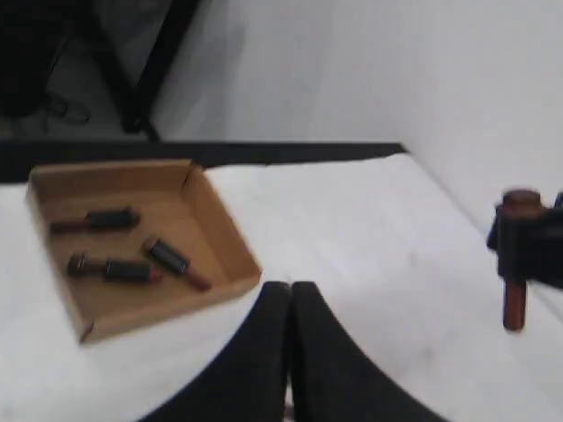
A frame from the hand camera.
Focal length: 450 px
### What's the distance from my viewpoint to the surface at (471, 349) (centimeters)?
55.4 cm

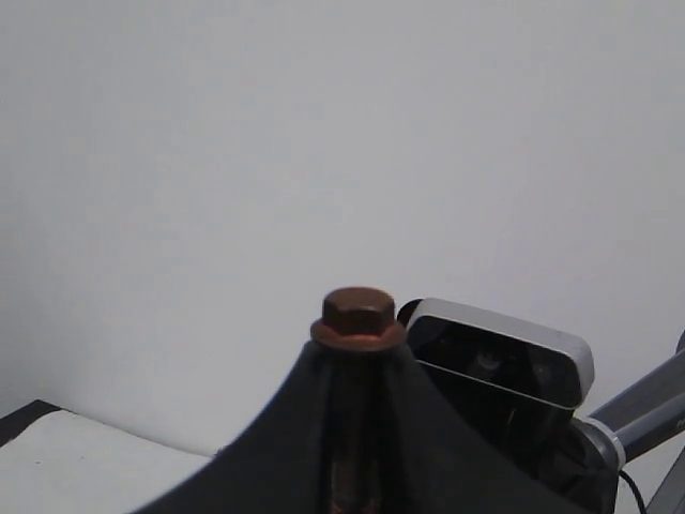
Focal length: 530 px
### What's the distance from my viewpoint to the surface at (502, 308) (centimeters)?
62.2 cm

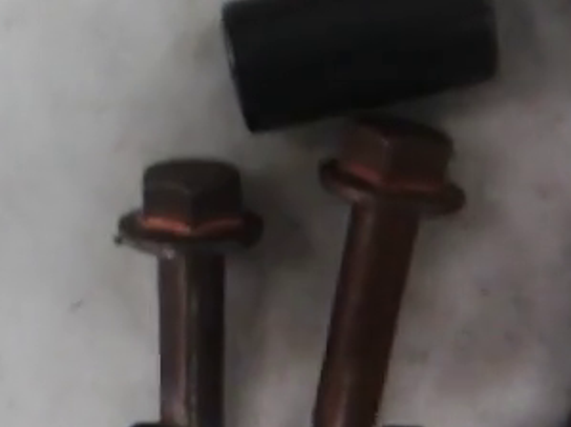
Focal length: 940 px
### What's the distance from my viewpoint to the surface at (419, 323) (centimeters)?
14.3 cm

